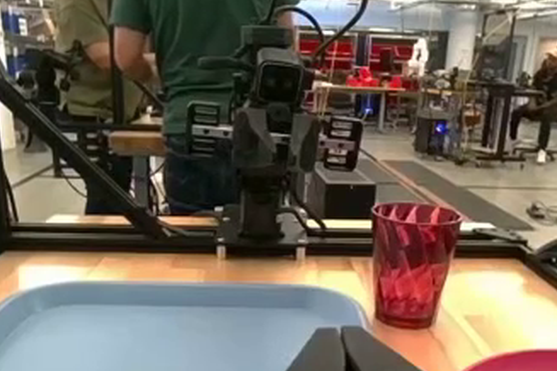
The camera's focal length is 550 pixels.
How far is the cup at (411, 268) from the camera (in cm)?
57.2
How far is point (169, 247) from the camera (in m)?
0.752
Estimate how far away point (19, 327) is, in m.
0.517
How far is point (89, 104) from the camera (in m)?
2.030
